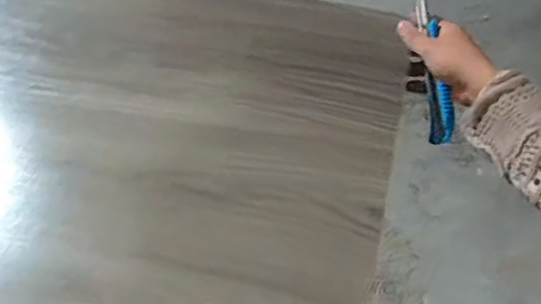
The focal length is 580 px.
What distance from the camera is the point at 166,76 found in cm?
60.2

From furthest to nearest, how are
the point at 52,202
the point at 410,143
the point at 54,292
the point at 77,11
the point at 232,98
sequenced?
the point at 410,143, the point at 77,11, the point at 232,98, the point at 52,202, the point at 54,292

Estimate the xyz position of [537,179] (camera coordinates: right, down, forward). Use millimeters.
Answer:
(231, 24, 482)

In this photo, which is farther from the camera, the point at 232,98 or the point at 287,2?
the point at 287,2

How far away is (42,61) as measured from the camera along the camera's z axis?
60.5 cm

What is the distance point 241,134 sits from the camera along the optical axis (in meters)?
0.558

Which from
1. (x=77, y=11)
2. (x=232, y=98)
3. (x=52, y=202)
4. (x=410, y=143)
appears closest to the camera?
(x=52, y=202)

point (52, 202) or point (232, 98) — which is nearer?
point (52, 202)

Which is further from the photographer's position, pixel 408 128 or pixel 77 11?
pixel 408 128

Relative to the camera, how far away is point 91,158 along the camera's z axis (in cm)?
54.8

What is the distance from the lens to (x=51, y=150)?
551 millimetres

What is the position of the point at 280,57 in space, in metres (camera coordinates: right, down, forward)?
(0.011, -0.099, 0.611)

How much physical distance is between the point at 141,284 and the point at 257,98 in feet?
0.693

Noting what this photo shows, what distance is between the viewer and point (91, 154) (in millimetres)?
550

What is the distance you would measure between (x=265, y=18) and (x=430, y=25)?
0.585 ft

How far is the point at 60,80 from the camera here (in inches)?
23.38

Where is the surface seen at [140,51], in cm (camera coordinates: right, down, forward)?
(-13.2, -10.3, 62.0)

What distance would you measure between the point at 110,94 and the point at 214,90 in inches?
3.93

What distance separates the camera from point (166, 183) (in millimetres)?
531

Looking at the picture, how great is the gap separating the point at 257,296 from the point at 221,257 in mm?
45

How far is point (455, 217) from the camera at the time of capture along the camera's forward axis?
5.174ft

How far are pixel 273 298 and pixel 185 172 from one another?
145 millimetres

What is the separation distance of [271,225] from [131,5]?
315mm
